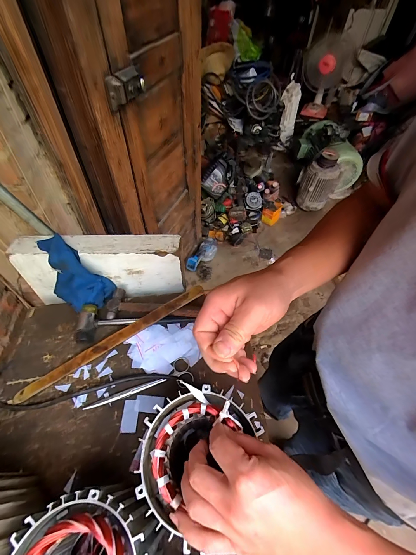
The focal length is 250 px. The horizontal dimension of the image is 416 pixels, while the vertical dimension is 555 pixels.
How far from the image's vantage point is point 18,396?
1.434ft

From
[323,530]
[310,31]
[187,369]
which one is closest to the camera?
[323,530]

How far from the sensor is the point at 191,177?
106.9cm

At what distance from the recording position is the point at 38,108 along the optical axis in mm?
493

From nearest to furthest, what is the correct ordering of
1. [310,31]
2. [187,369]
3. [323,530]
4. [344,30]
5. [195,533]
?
[323,530]
[195,533]
[187,369]
[344,30]
[310,31]

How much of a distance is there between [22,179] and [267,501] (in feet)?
2.04

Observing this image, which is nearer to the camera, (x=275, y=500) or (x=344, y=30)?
(x=275, y=500)

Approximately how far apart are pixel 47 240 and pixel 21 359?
0.757ft

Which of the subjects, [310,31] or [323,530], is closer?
[323,530]

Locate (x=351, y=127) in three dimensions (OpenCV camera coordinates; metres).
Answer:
(0.848, -0.882, 1.500)

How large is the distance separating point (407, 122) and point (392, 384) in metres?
1.64

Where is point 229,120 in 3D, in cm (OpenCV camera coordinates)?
(12.1, -88.4, 142.9)

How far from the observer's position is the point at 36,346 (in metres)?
0.49

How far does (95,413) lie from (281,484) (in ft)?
1.13

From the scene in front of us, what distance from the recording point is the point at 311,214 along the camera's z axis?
5.364 feet

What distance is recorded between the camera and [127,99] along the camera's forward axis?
1.832 feet

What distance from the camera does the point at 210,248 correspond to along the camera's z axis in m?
1.46

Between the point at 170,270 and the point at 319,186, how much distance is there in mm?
1199

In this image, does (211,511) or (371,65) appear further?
(371,65)

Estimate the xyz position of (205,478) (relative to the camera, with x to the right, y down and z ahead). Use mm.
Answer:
(-3, 183, 231)

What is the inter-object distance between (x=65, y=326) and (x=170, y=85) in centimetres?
67.0

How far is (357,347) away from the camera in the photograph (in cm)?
28.8

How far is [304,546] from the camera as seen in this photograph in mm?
198
